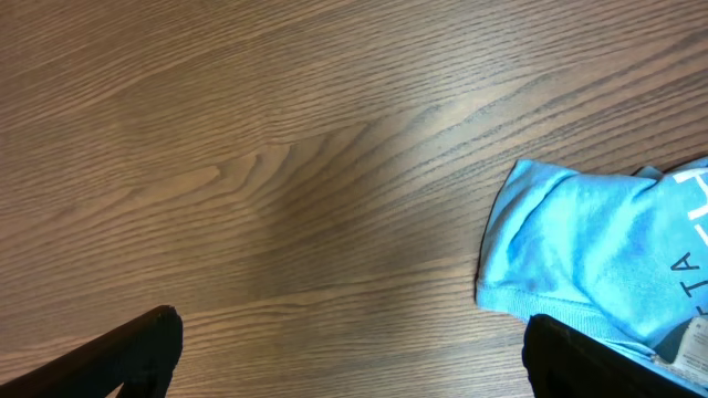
### quick check: the blue cloth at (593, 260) left or right of the tool tip
right

### How far ahead along the tool axis is the blue cloth from the TCP (cm)?
15.1 cm

